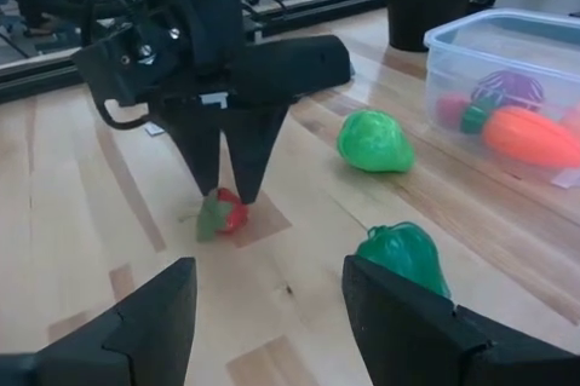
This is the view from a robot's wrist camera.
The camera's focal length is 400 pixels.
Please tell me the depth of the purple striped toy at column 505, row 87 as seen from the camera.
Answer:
291 mm.
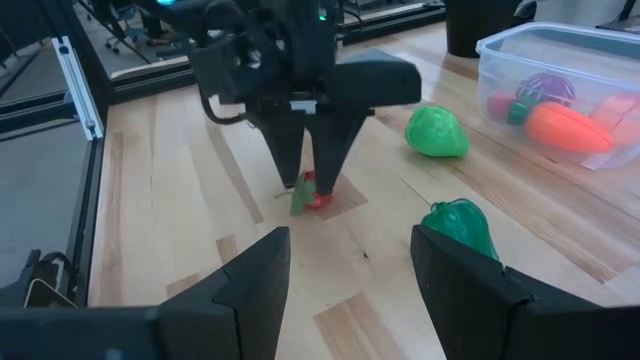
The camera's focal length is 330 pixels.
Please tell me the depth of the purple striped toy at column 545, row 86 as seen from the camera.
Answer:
293 mm.
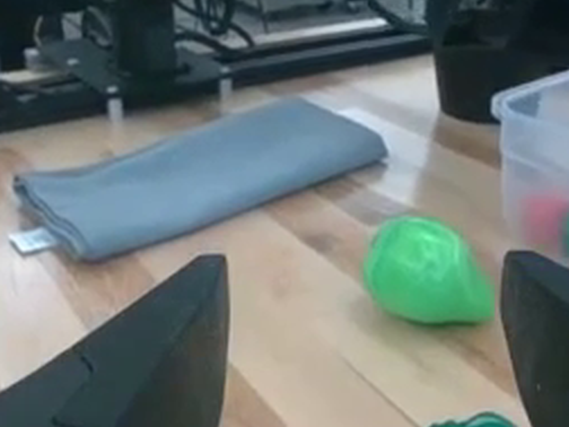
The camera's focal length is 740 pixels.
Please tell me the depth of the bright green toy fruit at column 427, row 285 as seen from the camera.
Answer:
334 mm.
